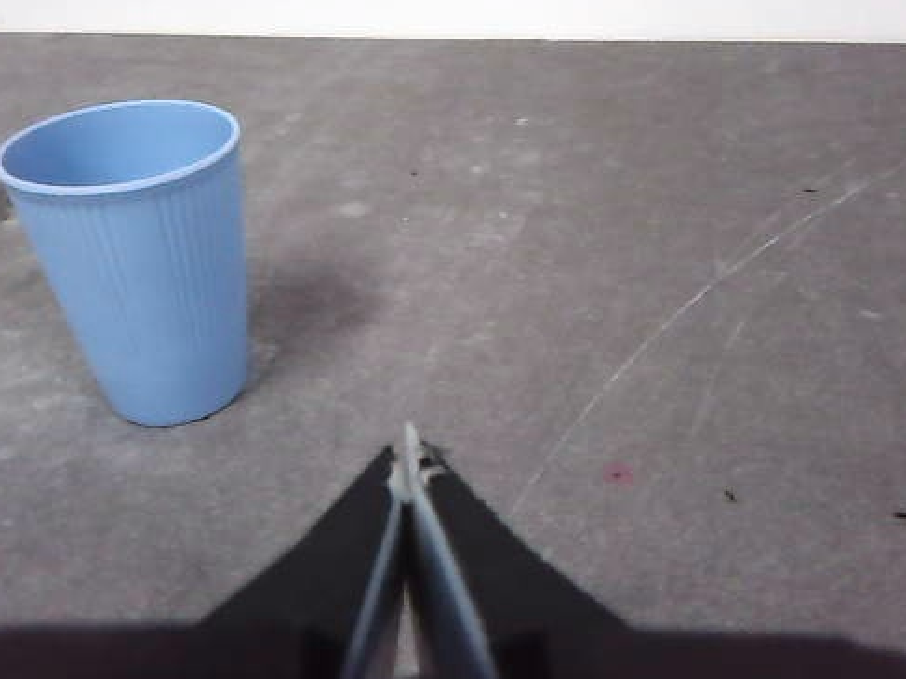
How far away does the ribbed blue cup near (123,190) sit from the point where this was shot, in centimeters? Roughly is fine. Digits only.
25

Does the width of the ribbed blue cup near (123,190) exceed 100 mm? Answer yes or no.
no

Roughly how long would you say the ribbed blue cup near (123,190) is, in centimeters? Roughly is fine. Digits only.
12

